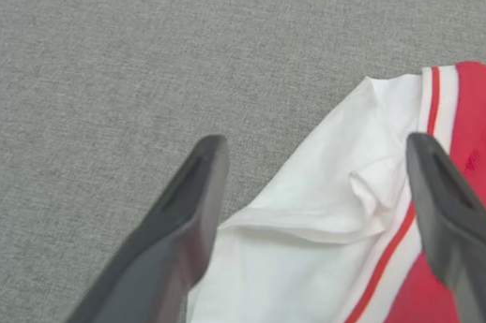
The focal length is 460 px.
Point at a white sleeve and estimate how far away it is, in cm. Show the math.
Pixel: (293, 242)
Opposite edges: (251, 202), (363, 260)
Apparent size = √((363 - 251)² + (260 - 202)²) = 126 px
Actual size ≈ 4.8 cm
Distance = focal length · actual size / apparent size = 460 · 4.8 / 126 = 17.5 cm
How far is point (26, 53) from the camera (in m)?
0.237
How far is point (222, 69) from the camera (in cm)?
23.2
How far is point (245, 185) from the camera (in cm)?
19.3
